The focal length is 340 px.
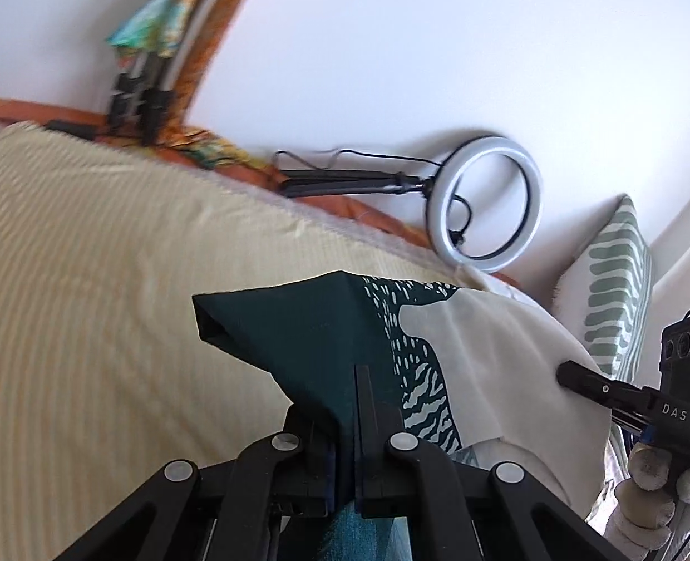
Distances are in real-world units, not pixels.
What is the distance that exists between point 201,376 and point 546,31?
2.044 ft

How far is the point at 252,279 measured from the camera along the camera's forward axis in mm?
282

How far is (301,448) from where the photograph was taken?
0.240 feet

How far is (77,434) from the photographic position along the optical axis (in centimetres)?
12.8

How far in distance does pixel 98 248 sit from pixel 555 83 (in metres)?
0.661

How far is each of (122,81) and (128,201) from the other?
0.156m

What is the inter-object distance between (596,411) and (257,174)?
0.433m

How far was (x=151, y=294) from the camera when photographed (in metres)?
0.216

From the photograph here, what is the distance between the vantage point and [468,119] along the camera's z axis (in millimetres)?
465

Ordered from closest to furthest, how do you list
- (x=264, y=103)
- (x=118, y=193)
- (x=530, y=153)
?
(x=118, y=193) < (x=264, y=103) < (x=530, y=153)

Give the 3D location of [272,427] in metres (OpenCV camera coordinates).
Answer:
(-0.046, 0.094, 0.203)

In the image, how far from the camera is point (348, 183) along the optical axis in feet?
1.464

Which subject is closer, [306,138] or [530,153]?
[306,138]

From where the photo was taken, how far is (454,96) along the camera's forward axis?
432 millimetres

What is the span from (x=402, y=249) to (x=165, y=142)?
34.8 centimetres

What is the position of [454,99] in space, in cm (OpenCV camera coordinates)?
(16.2, -26.7, 43.7)

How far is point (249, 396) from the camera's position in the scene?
0.687 ft

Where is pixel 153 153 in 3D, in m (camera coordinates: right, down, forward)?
(-0.216, -0.145, 0.325)

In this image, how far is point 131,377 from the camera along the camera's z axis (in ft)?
0.557

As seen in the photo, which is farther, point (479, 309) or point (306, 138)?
point (306, 138)

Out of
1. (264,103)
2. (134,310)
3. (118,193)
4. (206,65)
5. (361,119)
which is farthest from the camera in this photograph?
(361,119)

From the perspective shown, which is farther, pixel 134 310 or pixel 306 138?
pixel 306 138

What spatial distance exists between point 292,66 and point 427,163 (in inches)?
10.00
